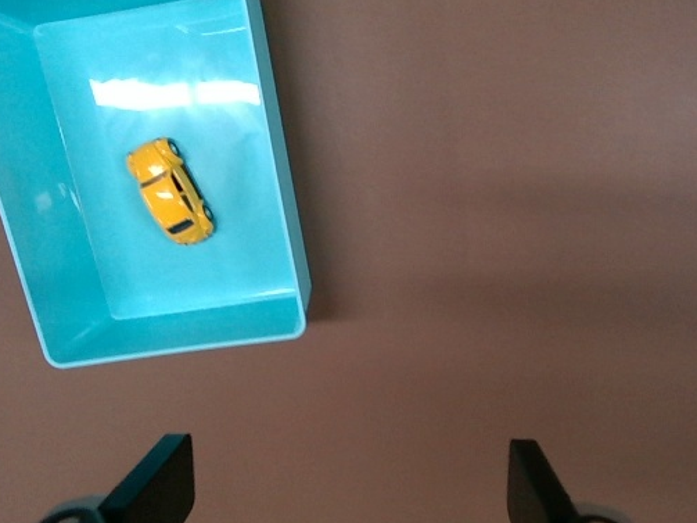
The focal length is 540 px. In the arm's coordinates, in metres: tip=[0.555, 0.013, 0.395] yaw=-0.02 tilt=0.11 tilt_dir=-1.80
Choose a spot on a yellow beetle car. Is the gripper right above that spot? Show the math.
Yellow beetle car: at (169, 194)
Going straight down, the gripper lands at: (383, 253)
Gap right in the image ≈ -0.201 m
Gap up in the image ≈ 0.066 m
Image right, in the arm's axes = (cos(yaw), sin(yaw)) = (cos(-0.02), sin(-0.02)) = (1.000, -0.020)
Image up, in the arm's axes = (-sin(yaw), cos(yaw)) = (0.020, 1.000)
Move = gap right * image right + gap up * image up = -0.201 * (1.000, -0.020) + 0.066 * (0.020, 1.000) = (-0.200, 0.070) m
Target = tip + move = (0.555, 0.013) + (-0.200, 0.070) = (0.355, 0.083) m
Distance to move = sqrt((-0.200)^2 + 0.070^2) = 0.212 m
Lined up (within 0.02 m)? 0.212 >= 0.02, so no
